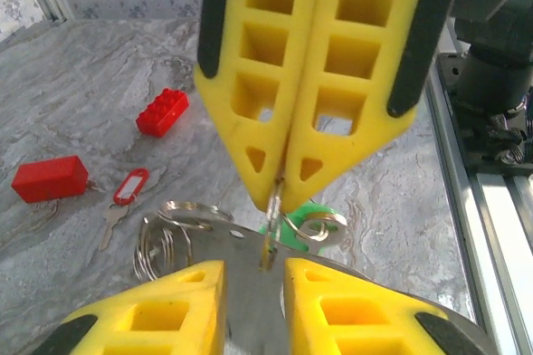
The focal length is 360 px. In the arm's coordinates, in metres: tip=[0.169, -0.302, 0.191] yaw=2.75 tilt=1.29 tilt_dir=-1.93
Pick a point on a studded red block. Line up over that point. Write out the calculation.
Studded red block: at (162, 113)
Spot straight below the gripper: below the picture
Error right in the picture ≈ -0.122 m
Error up in the picture ≈ 0.283 m
Picture right, in the arm's axes = (cos(yaw), sin(yaw)) = (cos(2.75), sin(2.75)) = (-0.924, 0.382)
Picture up, in the arm's axes = (-sin(yaw), cos(yaw)) = (-0.382, -0.924)
Move = error right × picture right + error up × picture up = -0.122 × (-0.924, 0.382) + 0.283 × (-0.382, -0.924) = (0.005, -0.308) m
New position = tip + move = (0.169, -0.302) + (0.005, -0.308) = (0.174, -0.610) m
Distance to move = √(0.005² + (-0.308)²) = 0.308 m
Lined up before the move (within 0.02 m)? 0.308 ≥ 0.02, so no
